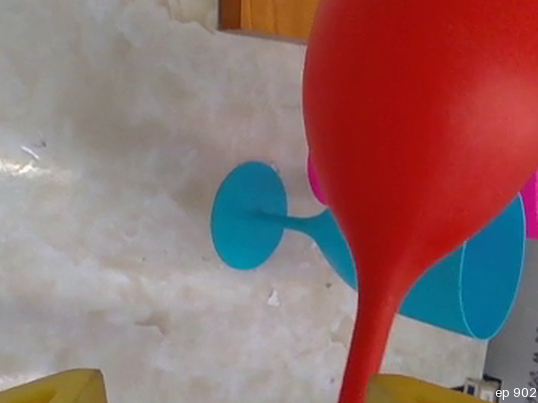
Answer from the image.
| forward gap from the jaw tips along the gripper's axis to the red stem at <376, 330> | 4.8 centimeters |
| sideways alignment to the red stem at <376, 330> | Right: 3.5 centimeters |
